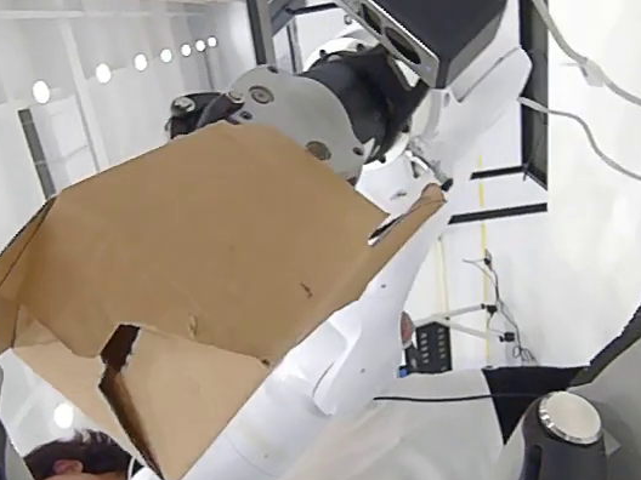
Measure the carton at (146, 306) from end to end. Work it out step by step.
Physical size ≈ 12.3 cm
Endpoints: (62, 393), (301, 148)
Apparent size = √((301 − 62)² + (393 − 148)²) = 342 px
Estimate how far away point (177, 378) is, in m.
0.188
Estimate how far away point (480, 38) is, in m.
0.192
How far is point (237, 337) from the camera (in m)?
0.172
